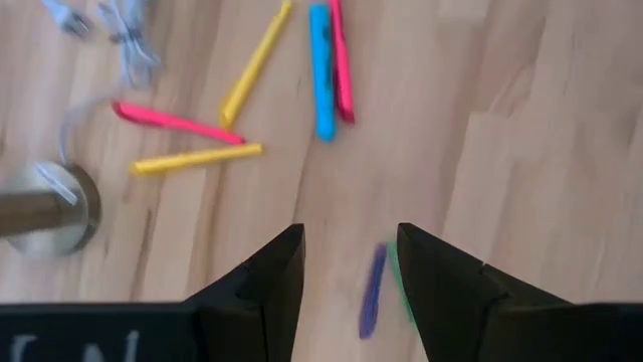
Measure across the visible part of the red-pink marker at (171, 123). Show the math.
Actual size ≈ 13.8 cm
Edges: (112, 107), (242, 144)
Size in the image = √((242 - 112)² + (144 - 107)²) = 135 px
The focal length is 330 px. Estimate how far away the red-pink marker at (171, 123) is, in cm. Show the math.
Distance from the camera = focal length · actual size / size in the image = 330 · 13.8 / 135 = 33.7 cm
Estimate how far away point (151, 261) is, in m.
0.325
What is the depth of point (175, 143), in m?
0.320
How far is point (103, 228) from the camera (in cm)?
32.9
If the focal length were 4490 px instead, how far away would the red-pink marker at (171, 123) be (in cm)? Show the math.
Distance from the camera = focal length · actual size / size in the image = 4490 · 13.8 / 135 = 459.0 cm
